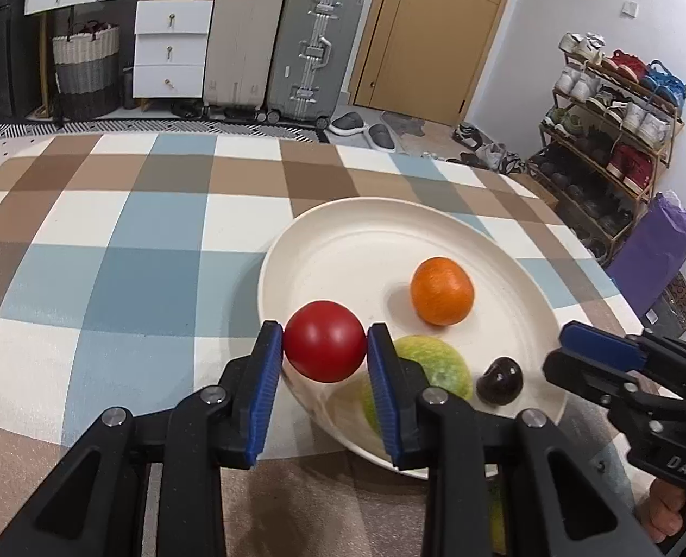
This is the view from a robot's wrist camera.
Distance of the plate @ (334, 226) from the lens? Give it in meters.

The camera is separated from the plate @ (334, 226) by 0.222 meters.

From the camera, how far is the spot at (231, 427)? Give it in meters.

Looking through the camera, the spot at (231, 427) is about 0.074 meters away.

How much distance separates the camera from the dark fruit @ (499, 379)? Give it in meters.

The dark fruit @ (499, 379) appears at a camera distance of 0.162 meters.

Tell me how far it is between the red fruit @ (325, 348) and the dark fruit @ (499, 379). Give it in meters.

The distance from the red fruit @ (325, 348) to the dark fruit @ (499, 379) is 0.107 meters.

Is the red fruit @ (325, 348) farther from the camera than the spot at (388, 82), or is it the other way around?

Checking the red fruit @ (325, 348) against the spot at (388, 82), the farther from the camera turns out to be the spot at (388, 82).

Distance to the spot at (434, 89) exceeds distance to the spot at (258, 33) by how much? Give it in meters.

Behind the spot at (258, 33), at a greater camera distance, sits the spot at (434, 89), by 0.881 meters.

